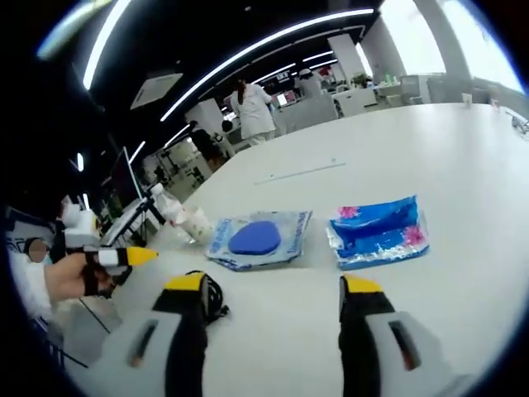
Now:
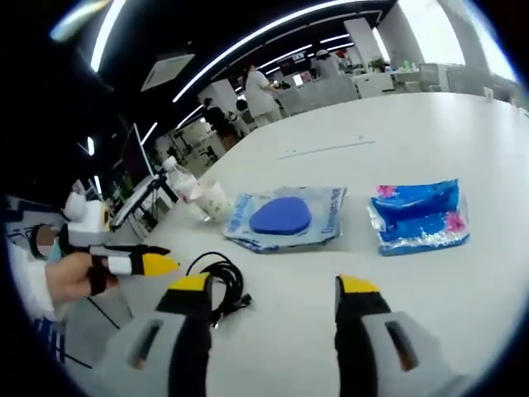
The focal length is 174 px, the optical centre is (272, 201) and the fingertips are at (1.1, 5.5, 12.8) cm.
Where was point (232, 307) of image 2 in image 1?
[213, 316]
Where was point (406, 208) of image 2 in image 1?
[362, 228]
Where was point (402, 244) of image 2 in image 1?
[357, 259]
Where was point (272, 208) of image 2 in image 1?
[248, 232]
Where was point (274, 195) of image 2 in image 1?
[250, 219]
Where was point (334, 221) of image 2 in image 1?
[297, 242]
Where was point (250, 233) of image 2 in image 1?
[229, 254]
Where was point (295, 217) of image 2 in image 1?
[266, 239]
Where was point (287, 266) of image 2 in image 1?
[259, 282]
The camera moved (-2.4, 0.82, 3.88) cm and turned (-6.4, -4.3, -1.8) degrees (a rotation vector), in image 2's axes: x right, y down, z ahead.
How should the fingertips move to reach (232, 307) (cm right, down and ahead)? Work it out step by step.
Match in image 1: (213, 316)
Lens distortion: too large to triangulate
Estimated depth ≈ 18.1 cm
Right of the camera ≈ -4.9 cm
Down from the camera ≈ 13.1 cm
Offset = (right, down, depth) − fingertips = (-4.9, 13.1, 18.1) − (1.1, 5.5, 12.8) = (-6.0, 7.6, 5.3) cm
Would closing now pinch that exact spot? no
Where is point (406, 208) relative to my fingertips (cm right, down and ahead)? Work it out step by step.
Match in image 1: (362, 228)
Lens distortion: too large to triangulate
Estimated depth ≈ 16.0 cm
Right of the camera ≈ 15.8 cm
Down from the camera ≈ 0.9 cm
Offset = (right, down, depth) − fingertips = (15.8, 0.9, 16.0) − (1.1, 5.5, 12.8) = (14.7, -4.6, 3.2) cm
Would closing now pinch that exact spot? no
